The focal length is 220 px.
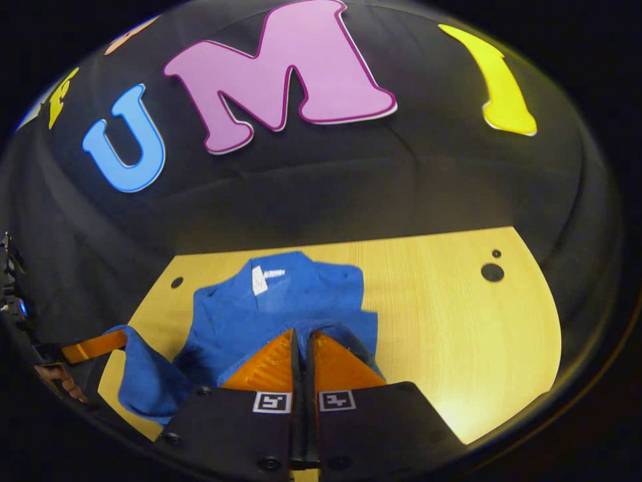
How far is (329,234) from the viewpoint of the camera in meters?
0.524

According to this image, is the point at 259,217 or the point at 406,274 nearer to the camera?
the point at 406,274

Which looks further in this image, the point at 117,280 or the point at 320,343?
the point at 117,280

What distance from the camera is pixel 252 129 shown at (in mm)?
329

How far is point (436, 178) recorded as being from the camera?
1.228 ft

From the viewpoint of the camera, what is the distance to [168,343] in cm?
36.8

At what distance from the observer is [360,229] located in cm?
50.3

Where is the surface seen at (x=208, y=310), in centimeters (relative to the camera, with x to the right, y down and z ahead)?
(-25.3, 18.2, 41.6)

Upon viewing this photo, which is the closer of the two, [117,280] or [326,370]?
[326,370]

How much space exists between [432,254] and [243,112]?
1.670 feet

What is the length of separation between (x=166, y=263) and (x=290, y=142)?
69.6 cm

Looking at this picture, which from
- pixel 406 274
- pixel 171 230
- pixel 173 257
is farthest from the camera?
pixel 173 257

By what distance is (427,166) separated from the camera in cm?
35.8

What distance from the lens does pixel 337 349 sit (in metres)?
0.110

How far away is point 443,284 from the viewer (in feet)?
1.215

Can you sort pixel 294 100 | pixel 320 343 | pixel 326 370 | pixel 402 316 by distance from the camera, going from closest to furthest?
pixel 326 370
pixel 320 343
pixel 294 100
pixel 402 316

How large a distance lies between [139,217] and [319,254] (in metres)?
0.600

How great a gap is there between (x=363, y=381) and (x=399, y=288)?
1.136 feet

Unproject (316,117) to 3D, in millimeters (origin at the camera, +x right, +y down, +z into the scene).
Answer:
(-1, -239, 310)

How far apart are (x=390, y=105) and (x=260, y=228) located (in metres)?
0.435

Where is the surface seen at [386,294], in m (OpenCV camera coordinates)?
(0.129, 0.116, 0.389)

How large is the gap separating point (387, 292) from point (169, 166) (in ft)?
1.899

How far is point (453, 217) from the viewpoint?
43.9 centimetres
